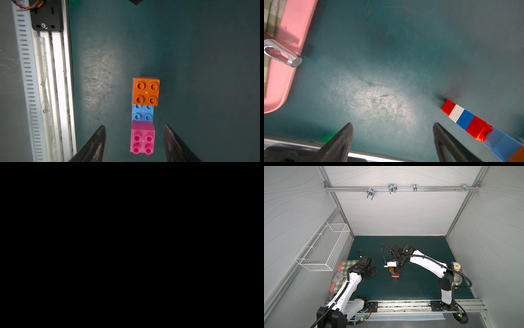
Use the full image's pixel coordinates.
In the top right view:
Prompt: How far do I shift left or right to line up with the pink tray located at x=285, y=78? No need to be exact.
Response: Roughly 0.17 metres left.

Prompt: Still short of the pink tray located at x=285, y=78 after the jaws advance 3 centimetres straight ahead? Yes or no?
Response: Yes

